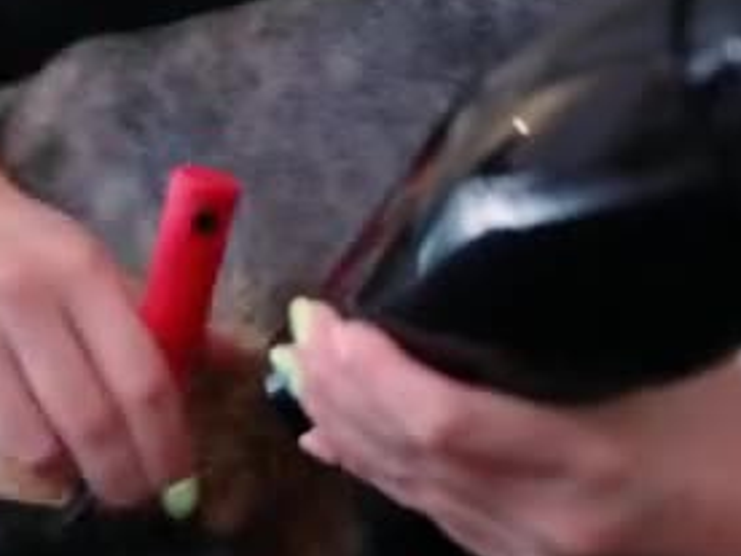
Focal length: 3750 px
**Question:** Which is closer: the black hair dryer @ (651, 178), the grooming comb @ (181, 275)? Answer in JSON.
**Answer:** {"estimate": "black hair dryer"}

